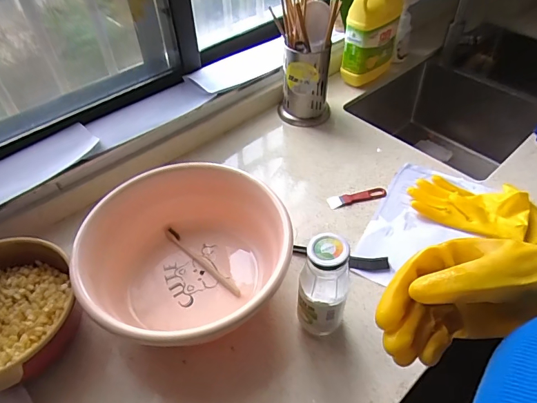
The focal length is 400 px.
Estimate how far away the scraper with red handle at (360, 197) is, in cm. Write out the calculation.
Endpoints: (328, 204), (386, 190)
True size ≈ 11.0 cm
Size in the image = √((386 - 328)² + (204 - 190)²) = 60 px
Distance = focal length × true size / size in the image = 400 × 11.0 / 60 = 73.3 cm
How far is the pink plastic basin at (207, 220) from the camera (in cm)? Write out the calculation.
Endpoints: (70, 257), (291, 257)
True size ≈ 32.4 cm
Size in the image = 291 - 70 = 221 px
Distance = focal length × true size / size in the image = 400 × 32.4 / 221 = 58.6 cm
